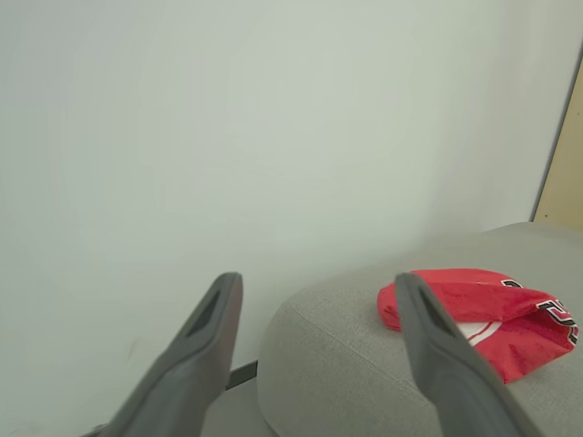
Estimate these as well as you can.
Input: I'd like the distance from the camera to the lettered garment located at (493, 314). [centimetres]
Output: Approximately 46.6 centimetres.
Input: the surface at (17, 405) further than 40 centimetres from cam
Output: Yes
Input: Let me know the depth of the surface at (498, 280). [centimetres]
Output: The camera is 51.1 centimetres from the surface at (498, 280).
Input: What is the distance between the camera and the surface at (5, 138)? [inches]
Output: 22.0 inches, roughly.
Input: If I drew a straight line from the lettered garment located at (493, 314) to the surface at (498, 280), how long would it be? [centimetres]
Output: roughly 6.6 centimetres
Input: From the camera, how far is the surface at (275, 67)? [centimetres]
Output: The depth is 76.7 centimetres.
